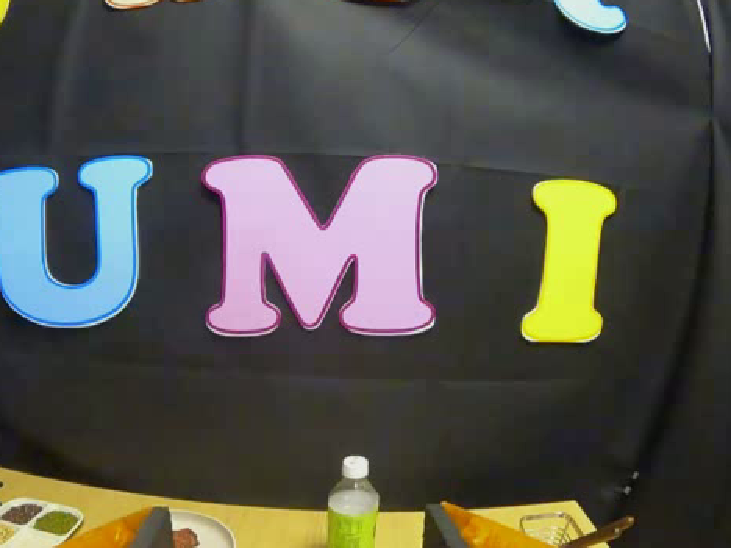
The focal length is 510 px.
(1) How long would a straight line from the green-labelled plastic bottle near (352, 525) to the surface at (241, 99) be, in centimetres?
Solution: about 72.0 centimetres
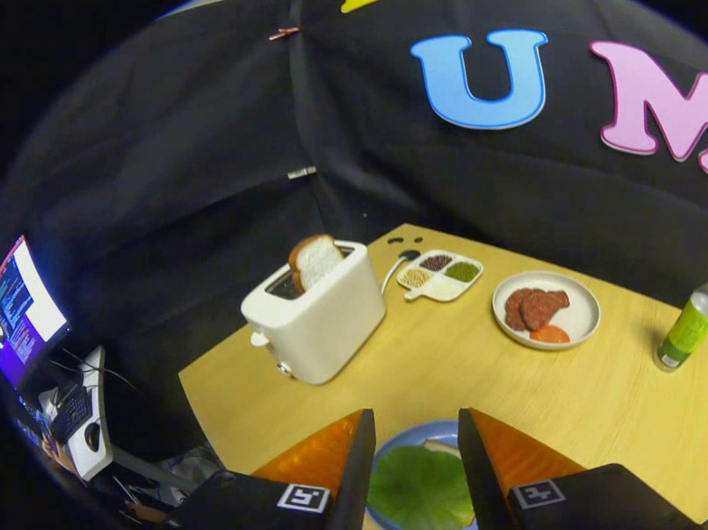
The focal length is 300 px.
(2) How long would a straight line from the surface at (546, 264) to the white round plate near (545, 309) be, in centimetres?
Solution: about 20.8 centimetres
